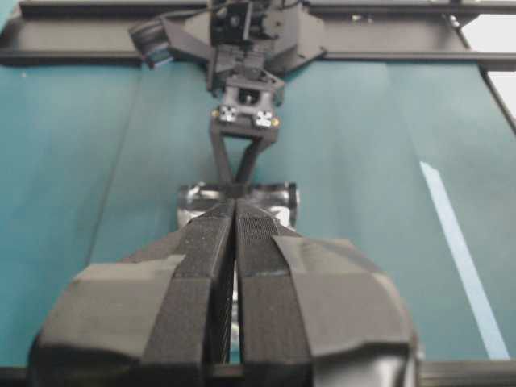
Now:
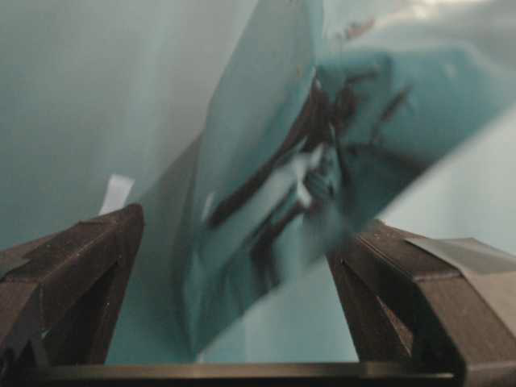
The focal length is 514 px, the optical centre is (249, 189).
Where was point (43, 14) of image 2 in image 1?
[134, 239]
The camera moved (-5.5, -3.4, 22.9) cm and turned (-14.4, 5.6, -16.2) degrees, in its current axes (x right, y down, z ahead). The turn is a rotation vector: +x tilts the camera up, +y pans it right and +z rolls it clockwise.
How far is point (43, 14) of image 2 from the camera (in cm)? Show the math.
Same point in image 1: (134, 239)
Lens distortion: small
Corrected for the turn = (134, 239) rotated by (14.4, -5.6, 16.2) degrees = (87, 67)
Disparity in y = 67 - 14 = 53 px
Pixels from centre = 67 - 189 = -122 px
Depth = (focal length * move down - pixels from centre * move ahead) / disparity = (514 * (-3.4) - (-122) * 22.9) / 53 = (-1747.6 - (-2793.8)) / 53 = 1046.2 / 53 = 19.7 cm
